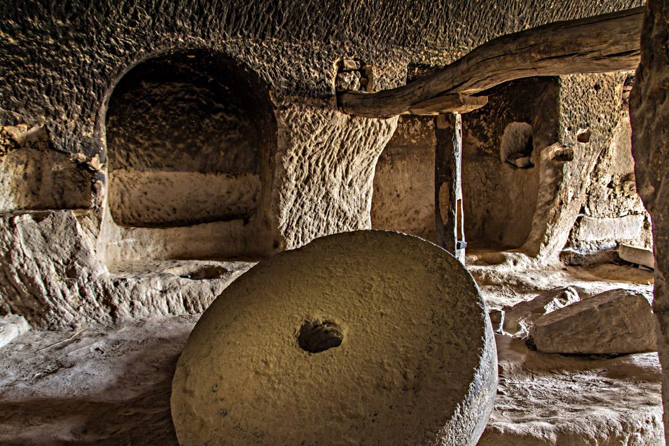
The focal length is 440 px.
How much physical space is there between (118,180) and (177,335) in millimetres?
1719

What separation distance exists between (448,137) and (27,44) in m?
2.96

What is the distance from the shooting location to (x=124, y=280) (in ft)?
9.56

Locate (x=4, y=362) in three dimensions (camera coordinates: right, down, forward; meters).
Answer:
(-1.67, 0.70, 2.24)

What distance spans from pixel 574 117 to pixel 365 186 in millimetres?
2213

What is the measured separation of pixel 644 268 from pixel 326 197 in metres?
3.36

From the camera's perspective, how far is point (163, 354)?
8.00 feet

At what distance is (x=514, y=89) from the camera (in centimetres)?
482

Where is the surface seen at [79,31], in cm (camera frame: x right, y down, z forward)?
(-163, -123, 285)

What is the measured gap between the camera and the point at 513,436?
164 cm

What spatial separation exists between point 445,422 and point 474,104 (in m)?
2.30

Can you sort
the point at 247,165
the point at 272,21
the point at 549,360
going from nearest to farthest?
1. the point at 549,360
2. the point at 272,21
3. the point at 247,165

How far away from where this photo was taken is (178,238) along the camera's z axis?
12.8 ft

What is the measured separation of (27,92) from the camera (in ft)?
9.07

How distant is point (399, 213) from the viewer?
5250mm

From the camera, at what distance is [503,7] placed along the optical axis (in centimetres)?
414

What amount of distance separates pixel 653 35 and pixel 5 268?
3.12 metres

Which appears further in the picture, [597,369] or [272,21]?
[272,21]

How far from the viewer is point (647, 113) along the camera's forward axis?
1194 mm

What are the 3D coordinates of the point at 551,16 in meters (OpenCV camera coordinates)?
(2.14, -2.03, 4.37)

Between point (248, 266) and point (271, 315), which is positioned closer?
point (271, 315)

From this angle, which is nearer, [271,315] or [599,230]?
[271,315]

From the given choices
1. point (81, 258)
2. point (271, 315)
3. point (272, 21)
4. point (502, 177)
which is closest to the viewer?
point (271, 315)
